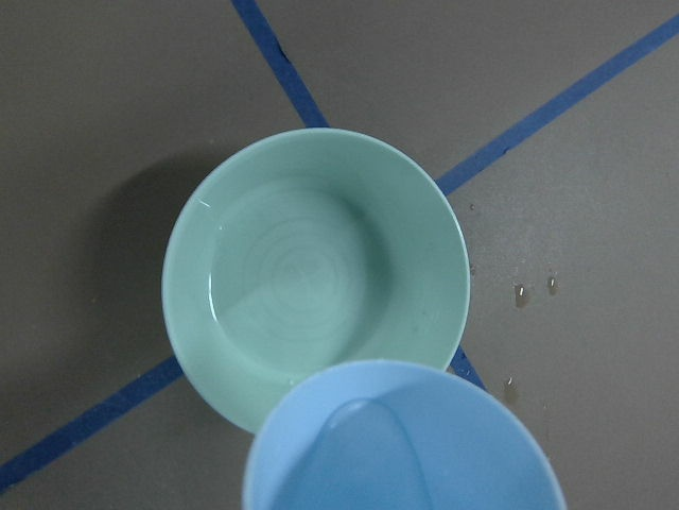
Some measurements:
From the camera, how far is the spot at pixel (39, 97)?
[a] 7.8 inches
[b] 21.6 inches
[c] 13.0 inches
a
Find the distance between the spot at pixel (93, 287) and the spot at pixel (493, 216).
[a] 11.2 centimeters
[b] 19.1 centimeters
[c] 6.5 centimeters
b
